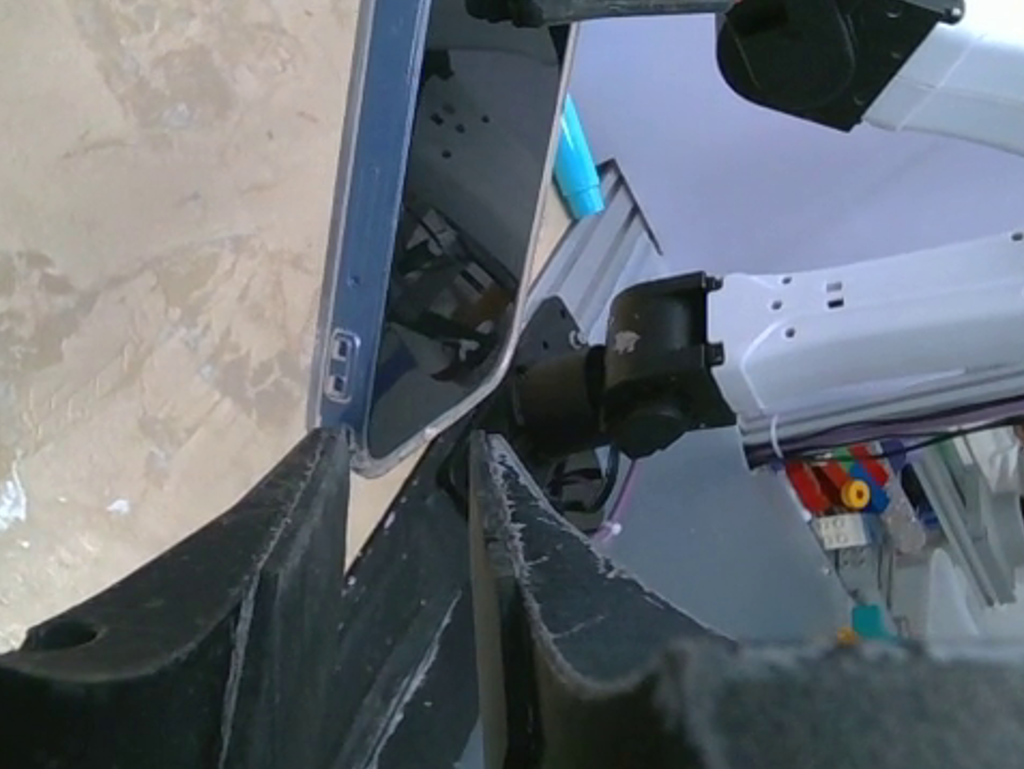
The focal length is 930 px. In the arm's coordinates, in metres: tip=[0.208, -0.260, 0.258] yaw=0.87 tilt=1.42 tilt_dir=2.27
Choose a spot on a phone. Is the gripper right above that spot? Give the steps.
Phone: at (458, 84)
Spot straight below the gripper: (382, 454)
Error right in the image ≈ -0.014 m (as if seen from straight overhead; perspective puts the point's pixel right of the landing spot)
Error up in the image ≈ 0.054 m
Image right, in the arm's axes = (cos(yaw), sin(yaw)) = (cos(0.87), sin(0.87)) = (0.645, 0.764)
Image up, in the arm's axes = (-sin(yaw), cos(yaw)) = (-0.764, 0.645)
Move = error right × image right + error up × image up = -0.014 × (0.645, 0.764) + 0.054 × (-0.764, 0.645) = (-0.050, 0.024) m
Goal = tip + move = (0.208, -0.260) + (-0.050, 0.024) = (0.158, -0.236) m
Length of the move = √((-0.050)² + 0.024²) = 0.055 m
Lined up (within 0.02 m)? 0.055 ≥ 0.02, so no
